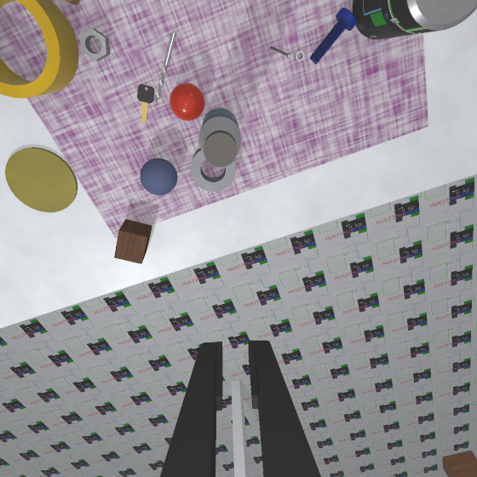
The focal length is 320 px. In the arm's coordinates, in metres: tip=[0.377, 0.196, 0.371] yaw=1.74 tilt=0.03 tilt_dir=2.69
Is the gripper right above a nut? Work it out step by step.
Nut: at (302, 56)
Spot straight below the gripper: (224, 151)
Error right in the image ≈ 0.093 m
Error up in the image ≈ 0.101 m
Image right, in the arm's axes = (cos(yaw), sin(yaw)) = (cos(1.74), sin(1.74)) = (-0.168, 0.986)
Image up, in the arm's axes = (-sin(yaw), cos(yaw)) = (-0.986, -0.168)
Move = error right * image right + error up * image up = 0.093 * (-0.168, 0.986) + 0.101 * (-0.986, -0.168) = (-0.115, 0.075) m
Goal = tip + move = (0.377, 0.196) + (-0.115, 0.075) = (0.262, 0.271) m
Distance to move = sqrt((-0.115)^2 + 0.075^2) = 0.137 m
Lined up (within 0.02 m)? 0.137 >= 0.02, so no
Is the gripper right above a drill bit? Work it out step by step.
Drill bit: at (166, 64)
Spot straight below the gripper: (224, 151)
Error right in the image ≈ -0.061 m
Error up in the image ≈ 0.097 m
Image right, in the arm's axes = (cos(yaw), sin(yaw)) = (cos(1.74), sin(1.74)) = (-0.168, 0.986)
Image up, in the arm's axes = (-sin(yaw), cos(yaw)) = (-0.986, -0.168)
Move = error right * image right + error up * image up = -0.061 * (-0.168, 0.986) + 0.097 * (-0.986, -0.168) = (-0.085, -0.076) m
Goal = tip + move = (0.377, 0.196) + (-0.085, -0.076) = (0.292, 0.120) m
Distance to move = sqrt((-0.085)^2 + (-0.076)^2) = 0.114 m
Lined up (within 0.02 m)? 0.114 >= 0.02, so no
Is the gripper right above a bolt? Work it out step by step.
Bolt: at (280, 51)
Spot straight below the gripper: (224, 151)
Error right in the image ≈ 0.068 m
Error up in the image ≈ 0.106 m
Image right, in the arm's axes = (cos(yaw), sin(yaw)) = (cos(1.74), sin(1.74)) = (-0.168, 0.986)
Image up, in the arm's axes = (-sin(yaw), cos(yaw)) = (-0.986, -0.168)
Move = error right * image right + error up * image up = 0.068 * (-0.168, 0.986) + 0.106 * (-0.986, -0.168) = (-0.116, 0.049) m
Goal = tip + move = (0.377, 0.196) + (-0.116, 0.049) = (0.261, 0.245) m
Distance to move = sqrt((-0.116)^2 + 0.049^2) = 0.126 m
Lined up (within 0.02 m)? 0.126 >= 0.02, so no
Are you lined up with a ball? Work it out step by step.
Ball: at (186, 101)
Spot straight below the gripper: (224, 151)
Error right in the image ≈ -0.038 m
Error up in the image ≈ 0.060 m
Image right, in the arm's axes = (cos(yaw), sin(yaw)) = (cos(1.74), sin(1.74)) = (-0.168, 0.986)
Image up, in the arm's axes = (-sin(yaw), cos(yaw)) = (-0.986, -0.168)
Move = error right * image right + error up * image up = -0.038 * (-0.168, 0.986) + 0.060 * (-0.986, -0.168) = (-0.053, -0.048) m
Goal = tip + move = (0.377, 0.196) + (-0.053, -0.048) = (0.324, 0.148) m
Distance to move = sqrt((-0.053)^2 + (-0.048)^2) = 0.072 m
Lined up (within 0.02 m)? 0.072 >= 0.02, so no
